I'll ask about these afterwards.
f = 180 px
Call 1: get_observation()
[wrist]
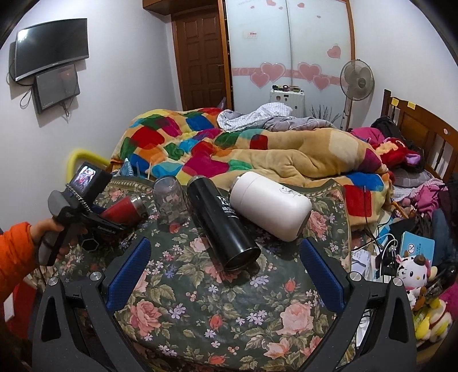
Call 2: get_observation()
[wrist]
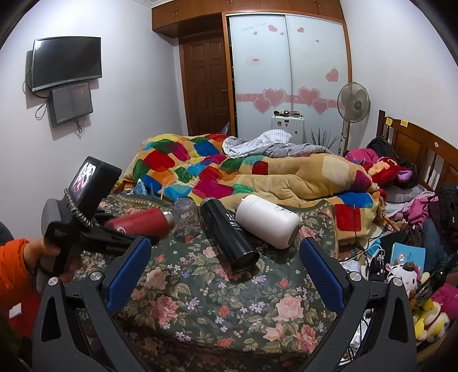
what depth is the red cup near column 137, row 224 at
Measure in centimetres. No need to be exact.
roughly 27 centimeters
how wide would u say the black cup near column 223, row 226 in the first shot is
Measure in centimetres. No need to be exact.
roughly 6 centimeters
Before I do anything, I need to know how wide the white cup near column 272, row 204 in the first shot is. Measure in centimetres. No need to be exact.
roughly 8 centimeters
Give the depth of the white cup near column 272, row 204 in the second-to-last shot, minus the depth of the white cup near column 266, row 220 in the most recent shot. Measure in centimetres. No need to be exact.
-8 centimeters
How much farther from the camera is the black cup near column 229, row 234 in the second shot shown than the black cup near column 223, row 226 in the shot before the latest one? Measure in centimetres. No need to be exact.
8 centimeters
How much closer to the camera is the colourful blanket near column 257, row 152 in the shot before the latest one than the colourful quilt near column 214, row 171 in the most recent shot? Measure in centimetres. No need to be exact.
16 centimeters
